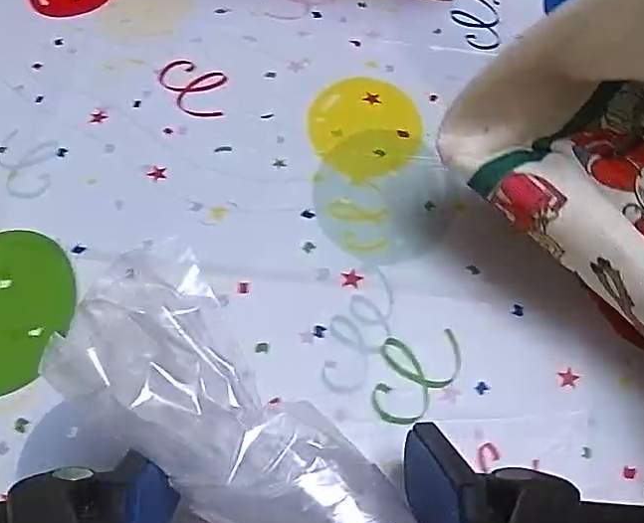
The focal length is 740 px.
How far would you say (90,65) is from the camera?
0.789 feet

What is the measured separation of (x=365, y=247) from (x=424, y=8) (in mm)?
116

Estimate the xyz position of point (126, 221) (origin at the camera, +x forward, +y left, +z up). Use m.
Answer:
(0.204, 0.054, 0.011)

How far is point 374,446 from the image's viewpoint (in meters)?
0.171

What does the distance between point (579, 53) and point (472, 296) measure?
7.1cm

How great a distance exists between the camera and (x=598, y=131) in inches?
7.00

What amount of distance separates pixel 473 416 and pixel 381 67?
127 mm

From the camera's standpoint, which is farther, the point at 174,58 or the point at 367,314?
the point at 174,58

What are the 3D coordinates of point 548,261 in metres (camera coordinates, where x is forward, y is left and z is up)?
(0.206, -0.064, 0.000)

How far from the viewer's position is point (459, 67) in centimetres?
25.2

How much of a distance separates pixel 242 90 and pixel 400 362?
10.6 cm

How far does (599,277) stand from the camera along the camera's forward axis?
0.168 m

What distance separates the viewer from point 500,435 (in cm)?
17.5

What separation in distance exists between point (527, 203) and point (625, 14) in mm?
50

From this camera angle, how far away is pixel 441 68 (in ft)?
0.821

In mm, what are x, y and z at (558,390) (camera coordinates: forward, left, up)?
(183, -61, -33)

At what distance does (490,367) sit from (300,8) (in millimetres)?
152

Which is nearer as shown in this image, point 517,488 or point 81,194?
point 517,488

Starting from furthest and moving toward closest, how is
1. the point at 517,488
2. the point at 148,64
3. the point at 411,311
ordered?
the point at 148,64, the point at 411,311, the point at 517,488

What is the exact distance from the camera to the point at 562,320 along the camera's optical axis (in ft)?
0.640

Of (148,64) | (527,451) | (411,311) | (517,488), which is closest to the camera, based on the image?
(517,488)

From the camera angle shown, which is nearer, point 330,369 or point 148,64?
point 330,369

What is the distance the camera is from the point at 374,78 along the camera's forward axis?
0.802 ft
